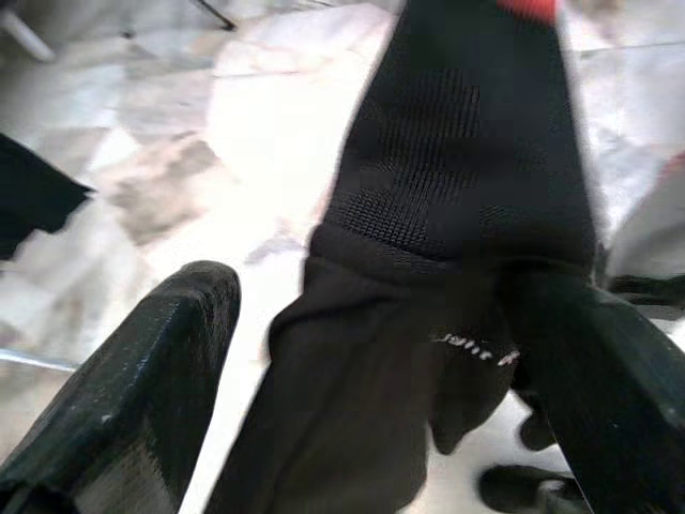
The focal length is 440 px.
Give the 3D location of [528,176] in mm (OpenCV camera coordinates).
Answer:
(39, -18, 93)

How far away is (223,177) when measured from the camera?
108.0 centimetres

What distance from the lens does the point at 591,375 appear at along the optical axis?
0.225ft

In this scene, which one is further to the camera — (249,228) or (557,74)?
(249,228)

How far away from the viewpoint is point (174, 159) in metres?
1.145

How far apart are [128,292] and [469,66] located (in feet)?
3.517

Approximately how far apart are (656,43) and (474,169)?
1171 mm

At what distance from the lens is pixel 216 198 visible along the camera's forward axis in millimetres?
1057

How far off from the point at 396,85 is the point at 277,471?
89 millimetres

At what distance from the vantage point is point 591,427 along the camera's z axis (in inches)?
2.69

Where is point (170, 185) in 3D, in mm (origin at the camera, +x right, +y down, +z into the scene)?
(-454, -184, 1111)

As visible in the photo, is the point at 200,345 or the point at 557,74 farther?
the point at 557,74

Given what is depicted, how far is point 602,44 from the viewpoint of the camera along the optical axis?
3.221ft

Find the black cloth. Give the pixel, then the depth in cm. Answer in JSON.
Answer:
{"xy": [450, 215], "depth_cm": 9.2}

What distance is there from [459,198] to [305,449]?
63 mm

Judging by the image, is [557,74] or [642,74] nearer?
[557,74]

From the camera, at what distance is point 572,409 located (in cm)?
7.3

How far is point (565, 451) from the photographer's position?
0.250ft
